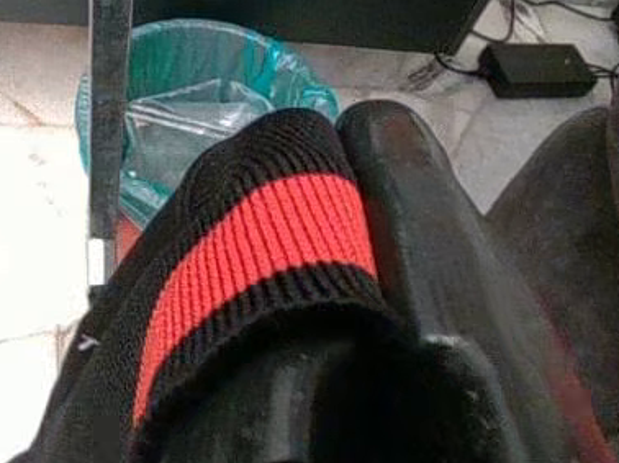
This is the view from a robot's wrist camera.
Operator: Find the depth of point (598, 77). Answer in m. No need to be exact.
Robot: 1.23 m
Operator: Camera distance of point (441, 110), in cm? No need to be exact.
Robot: 109 cm
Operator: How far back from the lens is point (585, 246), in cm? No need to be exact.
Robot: 50 cm
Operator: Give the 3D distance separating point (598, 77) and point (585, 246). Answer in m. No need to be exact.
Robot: 0.85 m
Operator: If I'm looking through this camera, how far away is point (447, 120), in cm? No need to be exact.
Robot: 107 cm
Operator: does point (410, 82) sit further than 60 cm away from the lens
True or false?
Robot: True
